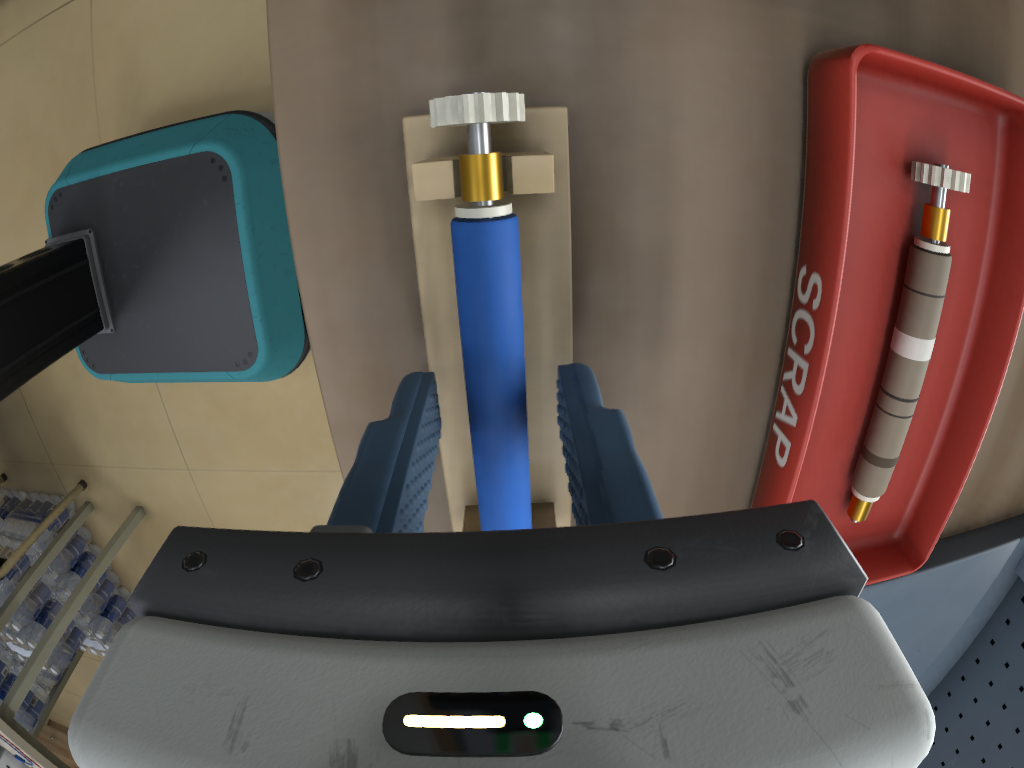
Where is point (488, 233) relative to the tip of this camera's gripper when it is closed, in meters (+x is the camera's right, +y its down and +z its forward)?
(-0.001, -0.041, -0.037)

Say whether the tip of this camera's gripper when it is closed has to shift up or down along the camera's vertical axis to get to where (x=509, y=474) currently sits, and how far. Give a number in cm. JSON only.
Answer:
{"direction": "down", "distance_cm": 2.4}

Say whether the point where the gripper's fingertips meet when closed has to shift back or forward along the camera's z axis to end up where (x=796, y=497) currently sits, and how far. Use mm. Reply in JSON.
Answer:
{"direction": "forward", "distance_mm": 49}

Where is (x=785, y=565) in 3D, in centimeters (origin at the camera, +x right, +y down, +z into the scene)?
(3.8, 2.6, 6.4)

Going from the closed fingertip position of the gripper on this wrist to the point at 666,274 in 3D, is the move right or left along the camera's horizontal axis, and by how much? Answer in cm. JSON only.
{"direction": "right", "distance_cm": 5.7}

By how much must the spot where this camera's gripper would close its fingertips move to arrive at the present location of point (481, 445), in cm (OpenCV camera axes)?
(-0.5, 1.5, -0.6)

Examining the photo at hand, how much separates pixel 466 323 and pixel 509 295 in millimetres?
14

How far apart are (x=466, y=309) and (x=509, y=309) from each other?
0.45 inches

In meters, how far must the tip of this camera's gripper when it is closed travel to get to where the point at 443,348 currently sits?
0.028

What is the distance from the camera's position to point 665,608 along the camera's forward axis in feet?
0.199

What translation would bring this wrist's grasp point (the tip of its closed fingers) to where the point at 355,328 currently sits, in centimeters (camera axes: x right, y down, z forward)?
(-5.1, -2.3, 1.6)

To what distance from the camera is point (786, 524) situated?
7.1 centimetres

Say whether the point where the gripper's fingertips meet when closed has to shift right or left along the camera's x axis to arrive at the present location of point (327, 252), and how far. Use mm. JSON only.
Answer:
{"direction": "left", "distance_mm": 58}

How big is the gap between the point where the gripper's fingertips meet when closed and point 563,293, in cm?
4.0

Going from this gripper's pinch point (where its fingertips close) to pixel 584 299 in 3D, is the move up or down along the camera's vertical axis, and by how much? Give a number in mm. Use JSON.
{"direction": "up", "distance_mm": 32}

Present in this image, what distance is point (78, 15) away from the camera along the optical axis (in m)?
0.656

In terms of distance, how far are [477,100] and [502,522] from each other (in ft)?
0.415

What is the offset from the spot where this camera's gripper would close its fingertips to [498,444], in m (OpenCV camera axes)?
(0.000, 0.014, -0.009)

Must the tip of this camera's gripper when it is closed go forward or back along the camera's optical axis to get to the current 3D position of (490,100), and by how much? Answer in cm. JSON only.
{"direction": "back", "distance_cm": 5.3}

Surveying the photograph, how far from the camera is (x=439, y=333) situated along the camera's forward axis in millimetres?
175
